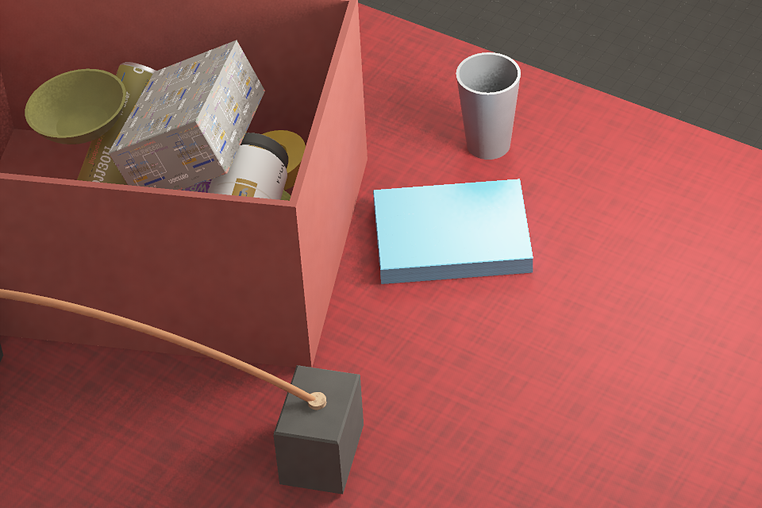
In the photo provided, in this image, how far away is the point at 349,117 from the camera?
78.75 inches

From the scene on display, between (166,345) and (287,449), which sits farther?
(166,345)

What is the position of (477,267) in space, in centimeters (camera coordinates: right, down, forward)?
(9.7, 1.3, 199.9)

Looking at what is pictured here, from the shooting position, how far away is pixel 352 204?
81.34 inches

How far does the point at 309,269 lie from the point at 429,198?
238 millimetres

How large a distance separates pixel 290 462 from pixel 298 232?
8.22 inches

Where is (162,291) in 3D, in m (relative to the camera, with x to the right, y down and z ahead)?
(-0.207, 0.036, 1.887)

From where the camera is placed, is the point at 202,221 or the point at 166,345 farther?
the point at 166,345

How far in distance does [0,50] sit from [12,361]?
0.356 m

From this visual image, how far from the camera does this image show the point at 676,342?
6.359ft

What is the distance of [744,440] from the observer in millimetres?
1850

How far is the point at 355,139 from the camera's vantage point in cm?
204.6

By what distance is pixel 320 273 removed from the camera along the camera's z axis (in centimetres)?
192.5

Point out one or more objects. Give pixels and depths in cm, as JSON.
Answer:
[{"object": "box", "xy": [452, 231], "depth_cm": 202.5}, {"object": "cup", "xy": [488, 102], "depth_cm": 206.0}]

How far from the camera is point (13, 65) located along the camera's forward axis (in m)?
2.118

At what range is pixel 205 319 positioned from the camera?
6.251ft

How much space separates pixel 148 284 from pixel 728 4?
1.864 m
